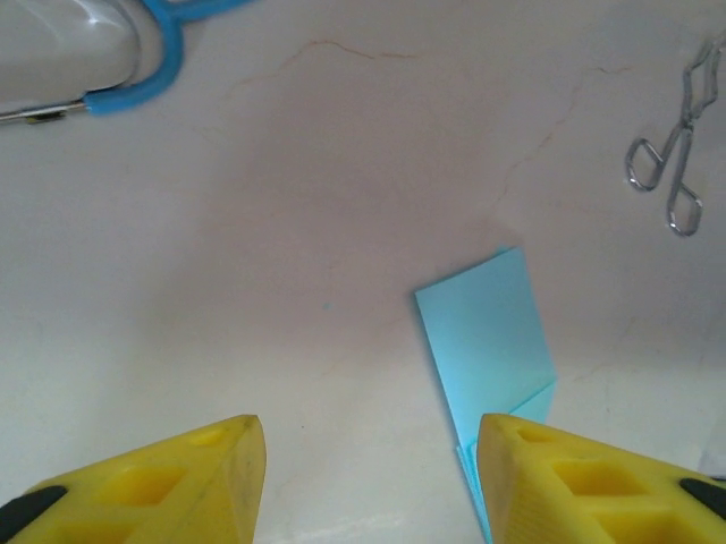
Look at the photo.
The direct distance between the paper plane at pixel (486, 326) and the surface at (13, 363) works out to 25.1 centimeters.
Between the paper plane at pixel (486, 326) and the blue tube at pixel (159, 70), the object deeper in the scene is the paper plane.
The distance from the camera to the surface at (440, 521) is 26.7 centimeters.
Of the surface at (13, 363) and the surface at (365, 340), the one sitting further away is the surface at (365, 340).
From the look of it, the surface at (664, 280) is 38.7 centimeters from the camera.
The distance from the surface at (365, 340) to the blue tube at pixel (159, 70) is 17.2 centimeters.
The surface at (343, 20) appears at a camera distance of 26.2 centimeters.
